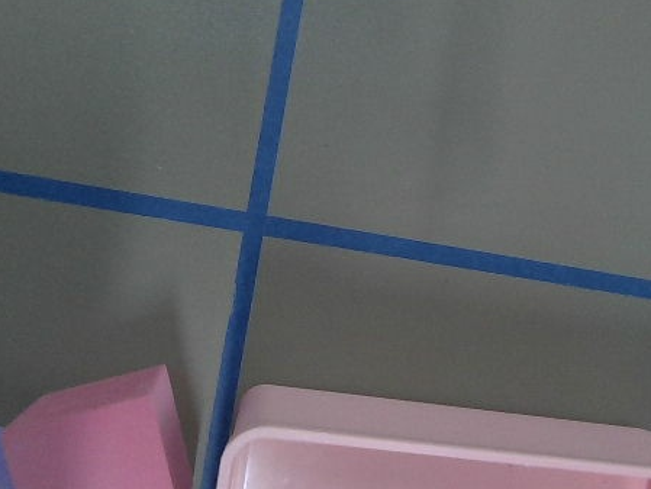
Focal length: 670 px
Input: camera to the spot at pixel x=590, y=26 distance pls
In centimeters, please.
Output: 34.7
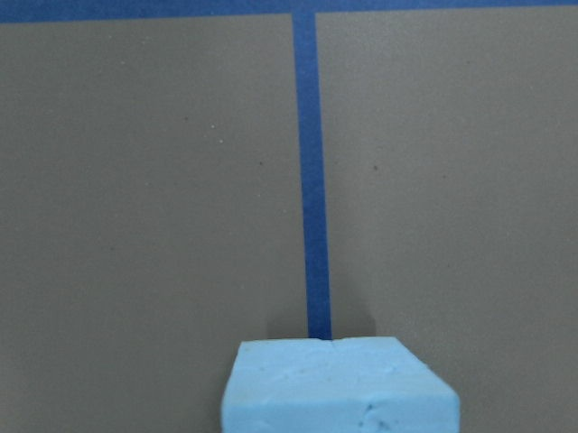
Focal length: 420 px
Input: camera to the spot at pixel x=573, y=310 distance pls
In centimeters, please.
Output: 18.4
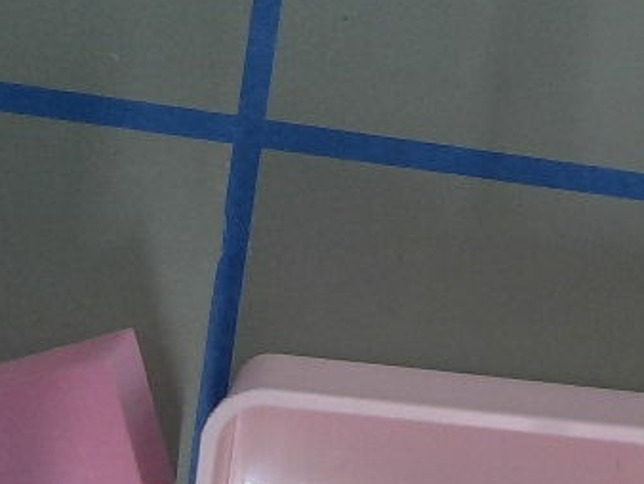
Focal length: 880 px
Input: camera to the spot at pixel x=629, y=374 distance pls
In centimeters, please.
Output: 33.0
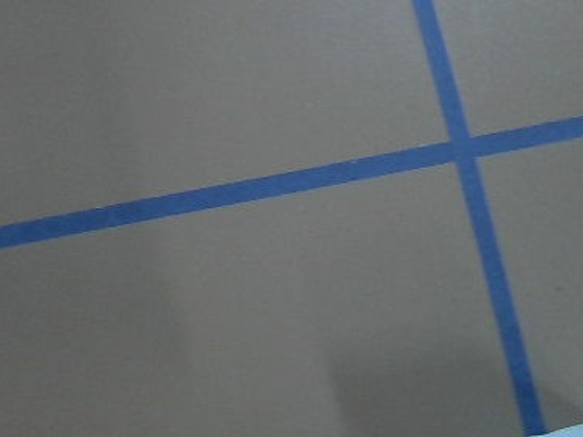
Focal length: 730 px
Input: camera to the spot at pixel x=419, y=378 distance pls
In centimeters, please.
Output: 32.4
